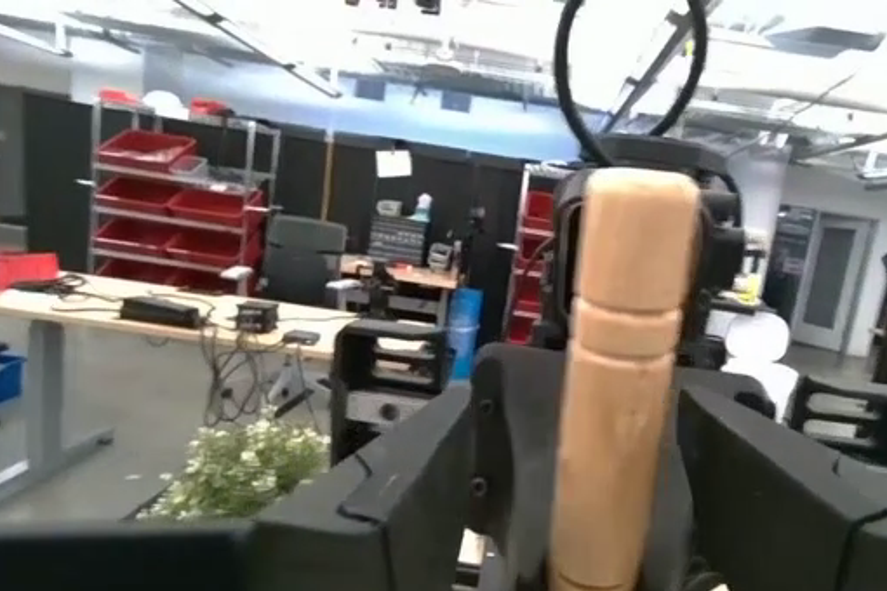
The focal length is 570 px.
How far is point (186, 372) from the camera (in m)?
3.67
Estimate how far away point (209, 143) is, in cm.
469.0
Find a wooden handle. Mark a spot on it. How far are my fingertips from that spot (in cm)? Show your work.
Where the fingertips would meet: pixel (582, 416), depth ~ 11.0 cm
Wooden handle: pixel (639, 219), depth ~ 8.2 cm
Ahead = object depth - fingertip depth = 8.2 - 11.0 = -2.8 cm
Right of the fingertips ~ 0.6 cm
Down from the fingertips ~ -3.3 cm
Distance = sqrt(ahead**2 + right**2 + down**2) = sqrt((-2.8)**2 + 0.6**2 + (-3.3)**2) = 4.4 cm
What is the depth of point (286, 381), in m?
3.49
